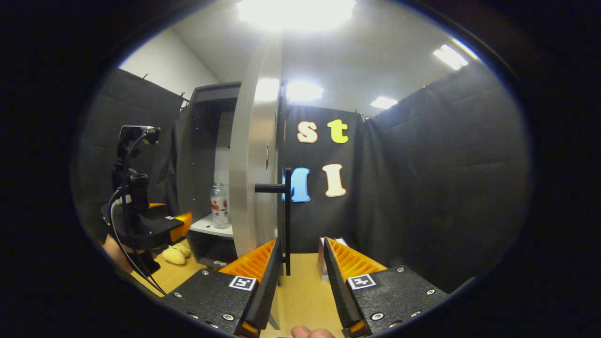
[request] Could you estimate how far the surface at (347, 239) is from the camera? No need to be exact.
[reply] 100 cm
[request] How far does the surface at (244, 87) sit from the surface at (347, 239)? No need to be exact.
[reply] 118 cm
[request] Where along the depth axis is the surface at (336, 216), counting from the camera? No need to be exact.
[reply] 104 cm
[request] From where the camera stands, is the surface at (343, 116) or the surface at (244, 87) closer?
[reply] The surface at (244, 87)
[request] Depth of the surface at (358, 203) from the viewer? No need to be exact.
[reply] 107 cm
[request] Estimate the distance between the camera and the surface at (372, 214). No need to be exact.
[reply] 96 cm
